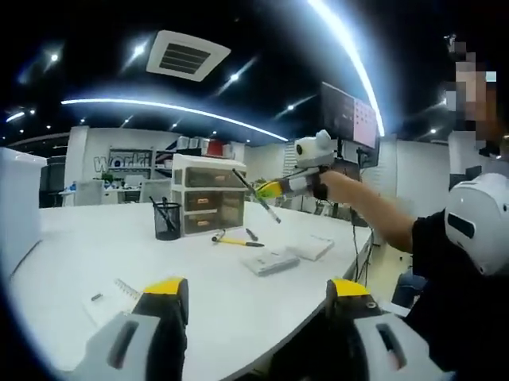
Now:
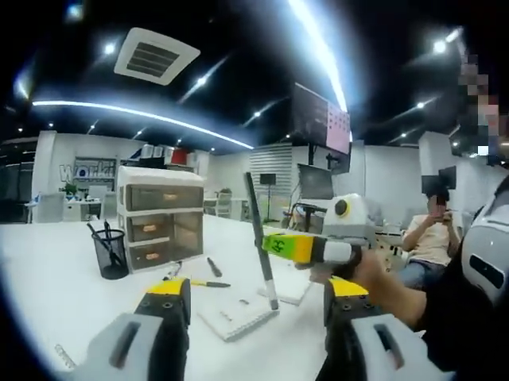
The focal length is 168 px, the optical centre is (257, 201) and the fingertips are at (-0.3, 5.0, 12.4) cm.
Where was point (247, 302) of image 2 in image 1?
[277, 254]
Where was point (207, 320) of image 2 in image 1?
[245, 263]
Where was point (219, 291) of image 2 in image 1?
[255, 248]
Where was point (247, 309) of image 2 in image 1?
[277, 258]
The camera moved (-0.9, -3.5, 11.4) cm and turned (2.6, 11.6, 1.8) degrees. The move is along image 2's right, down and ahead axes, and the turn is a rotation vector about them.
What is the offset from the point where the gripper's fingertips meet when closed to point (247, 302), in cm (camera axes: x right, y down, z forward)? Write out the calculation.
In image 1: (277, 254)
Lens distortion: too large to triangulate
Depth: about 24.7 cm
Right of the camera: about -1.7 cm
Down from the camera: about 17.2 cm
From the fingertips = (right, down, depth) - fingertips = (-1.7, 17.2, 24.7) - (-0.3, 5.0, 12.4) = (-1.4, 12.2, 12.3) cm
Would closing now pinch that exact spot? no
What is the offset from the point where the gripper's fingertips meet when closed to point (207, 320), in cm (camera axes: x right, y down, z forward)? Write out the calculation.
In image 1: (245, 263)
Lens distortion: too large to triangulate
Depth: about 19.5 cm
Right of the camera: about -7.5 cm
Down from the camera: about 17.6 cm
From the fingertips = (right, down, depth) - fingertips = (-7.5, 17.6, 19.5) - (-0.3, 5.0, 12.4) = (-7.2, 12.6, 7.1) cm
Would closing now pinch that exact spot? no
